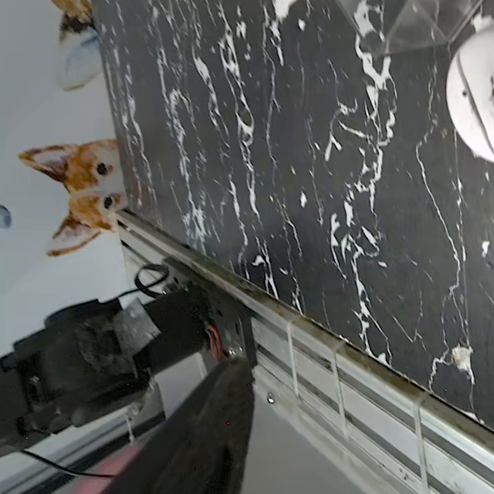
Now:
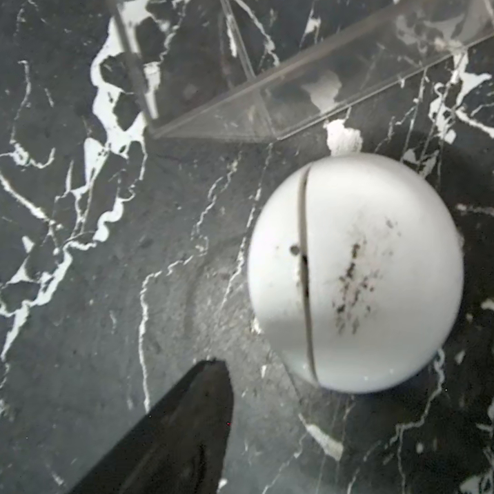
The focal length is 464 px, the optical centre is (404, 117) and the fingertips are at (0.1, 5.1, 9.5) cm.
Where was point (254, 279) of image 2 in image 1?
[455, 120]
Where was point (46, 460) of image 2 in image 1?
[406, 255]
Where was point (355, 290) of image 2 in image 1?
out of view
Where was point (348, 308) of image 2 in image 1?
out of view
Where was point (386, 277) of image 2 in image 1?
out of view
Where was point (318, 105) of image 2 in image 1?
[464, 11]
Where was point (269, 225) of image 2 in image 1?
[450, 87]
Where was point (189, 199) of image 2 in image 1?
[421, 97]
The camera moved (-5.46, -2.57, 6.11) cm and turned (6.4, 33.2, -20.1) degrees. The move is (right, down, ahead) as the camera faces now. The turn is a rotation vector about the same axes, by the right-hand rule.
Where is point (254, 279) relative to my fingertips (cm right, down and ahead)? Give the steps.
In image 1: (455, 120)
Lens distortion: small, but non-square pixels can throw off triangulation
Estimated depth ≈ 10.6 cm
Right of the camera ≈ -3.4 cm
Down from the camera ≈ 3.4 cm
From the fingertips = (right, down, depth) - fingertips = (-3.4, 3.4, 10.6) - (0.1, 5.1, 9.5) = (-3.5, -1.7, 1.1) cm
Would closing now pinch that exact spot? no
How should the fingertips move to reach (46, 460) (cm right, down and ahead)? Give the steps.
In image 1: (406, 255)
Lens distortion: small
Without the rotation = (406, 255) rotated by (-6.4, -33.2, 20.1) degrees = (22, 288)
Shift in y = 288 - 460 = -172 px
Pixels from centre = 288 - 117 = 171 px
Depth = (focal length · move down - pixels from centre · move ahead) / shift = (464 · (-2.57) - 171 · 6.11) / (-172) = (-1192.48 - 1044.81) / (-172) = -2237.29 / (-172) = 13.0 cm
Right of the camera ≈ -10.1 cm
Down from the camera ≈ 9.0 cm
From the fingertips = (right, down, depth) - fingertips = (-10.1, 9.0, 13.0) - (0.1, 5.1, 9.5) = (-10.2, 3.9, 3.5) cm
Would closing now pinch that exact spot? no
